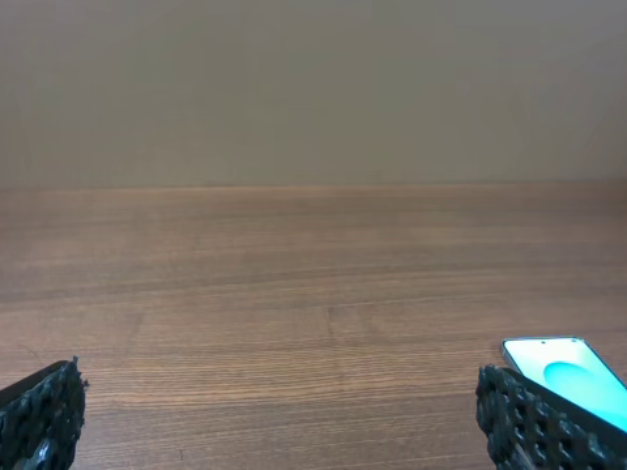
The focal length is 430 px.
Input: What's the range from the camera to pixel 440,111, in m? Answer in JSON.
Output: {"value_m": 0.611}
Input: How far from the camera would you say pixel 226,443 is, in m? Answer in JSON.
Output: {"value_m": 0.266}
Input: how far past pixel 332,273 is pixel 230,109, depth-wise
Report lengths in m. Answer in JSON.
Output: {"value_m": 0.127}
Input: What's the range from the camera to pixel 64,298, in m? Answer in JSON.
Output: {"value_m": 0.381}
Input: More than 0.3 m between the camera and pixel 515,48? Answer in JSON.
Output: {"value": true}
